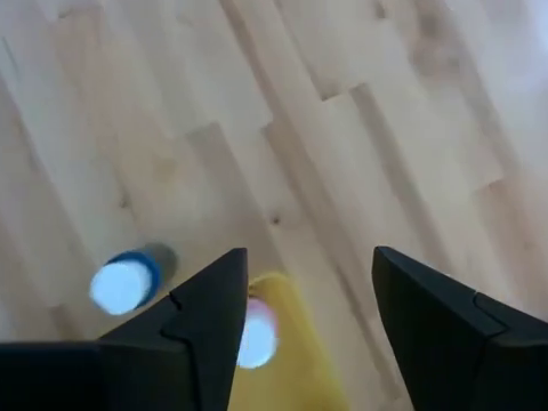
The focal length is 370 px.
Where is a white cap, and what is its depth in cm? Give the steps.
Position in the image: (121, 280)
Edge pixels: (100, 306), (142, 264)
Span in pixels = sqrt((142 - 100)**2 + (306 - 264)**2) = 59 px
True span ~ 3.0 cm
Distance from the camera = focal length * true span / span in pixels = 370 * 3.0 / 59 = 18.8 cm
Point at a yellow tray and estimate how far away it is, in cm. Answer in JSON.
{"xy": [291, 384], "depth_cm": 30.1}
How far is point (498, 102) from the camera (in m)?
0.336
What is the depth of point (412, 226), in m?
0.320
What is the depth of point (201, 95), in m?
0.301
